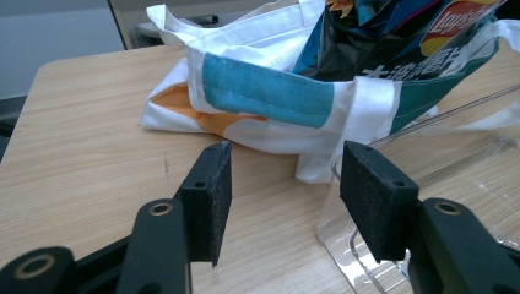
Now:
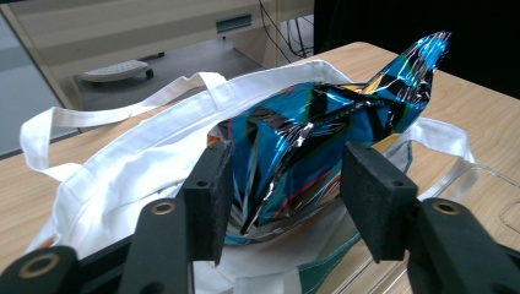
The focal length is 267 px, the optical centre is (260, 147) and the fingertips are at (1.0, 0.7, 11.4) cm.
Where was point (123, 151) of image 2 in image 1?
[223, 40]
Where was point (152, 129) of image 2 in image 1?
[248, 29]
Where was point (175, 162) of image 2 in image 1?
[262, 62]
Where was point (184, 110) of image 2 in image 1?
[275, 19]
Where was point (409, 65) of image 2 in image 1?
out of view
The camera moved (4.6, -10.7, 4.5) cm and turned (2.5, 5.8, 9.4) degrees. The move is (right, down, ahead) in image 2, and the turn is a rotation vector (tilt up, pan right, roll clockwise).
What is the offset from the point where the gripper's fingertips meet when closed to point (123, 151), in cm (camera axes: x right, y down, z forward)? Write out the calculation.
Same point in image 1: (223, 40)
Lens distortion: small
With the camera's turn undone = (223, 40) rotated by (-2.5, -5.8, -9.4) degrees = (180, 61)
Disparity in y = 61 − 151 = -90 px
Pixels from centre = 61 − 147 = -86 px
Depth = (focal length × move down − pixels from centre × move ahead) ÷ disparity = (267 × (-10.7) − (-86) × 4.5) ÷ (-90) = (-2856.9 − (-387)) ÷ (-90) = -2469.9 ÷ (-90) = 27.4 cm
Right of the camera = (x − centre x) × depth ÷ focal length = (123 − 260) × 27.4 ÷ 267 = -14.1 cm
Down from the camera = (y − centre y) × depth ÷ focal length = (151 − 147) × 27.4 ÷ 267 = 0.4 cm
Offset = (right, down, depth) − fingertips = (-14.1, 0.4, 27.4) − (1.0, 0.7, 11.4) = (-15.1, -0.3, 16.0) cm
Between the fingers? no
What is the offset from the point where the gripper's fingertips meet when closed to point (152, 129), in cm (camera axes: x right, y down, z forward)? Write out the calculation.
Same point in image 1: (248, 29)
Lens distortion: small
With the camera's turn undone = (248, 29) rotated by (-2.5, -5.8, -9.4) degrees = (203, 47)
Disparity in y = 47 − 129 = -82 px
Pixels from centre = 47 − 147 = -100 px
Depth = (focal length × move down − pixels from centre × move ahead) ÷ disparity = (267 × (-10.7) − (-100) × 4.5) ÷ (-82) = (-2856.9 − (-450)) ÷ (-82) = -2406.9 ÷ (-82) = 29.4 cm
Right of the camera = (x − centre x) × depth ÷ focal length = (152 − 260) × 29.4 ÷ 267 = -11.9 cm
Down from the camera = (y − centre y) × depth ÷ focal length = (129 − 147) × 29.4 ÷ 267 = -2.0 cm
Offset = (right, down, depth) − fingertips = (-11.9, -2.0, 29.4) − (1.0, 0.7, 11.4) = (-12.9, -2.7, 18.0) cm
Between the fingers? no
